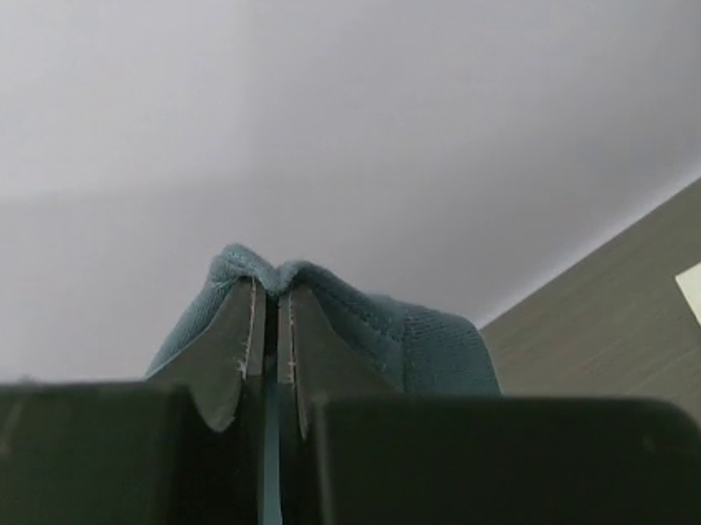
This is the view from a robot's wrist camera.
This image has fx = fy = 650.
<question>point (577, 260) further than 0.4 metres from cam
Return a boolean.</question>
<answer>true</answer>
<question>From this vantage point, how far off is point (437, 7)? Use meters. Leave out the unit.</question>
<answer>0.665</answer>
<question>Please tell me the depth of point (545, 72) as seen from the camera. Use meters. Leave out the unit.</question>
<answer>0.718</answer>
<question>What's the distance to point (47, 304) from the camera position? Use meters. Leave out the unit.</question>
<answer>0.869</answer>
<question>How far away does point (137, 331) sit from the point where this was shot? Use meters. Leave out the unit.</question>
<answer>0.908</answer>
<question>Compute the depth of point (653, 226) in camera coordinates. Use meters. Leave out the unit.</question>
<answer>0.802</answer>
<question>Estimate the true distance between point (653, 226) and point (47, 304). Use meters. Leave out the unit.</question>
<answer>0.785</answer>
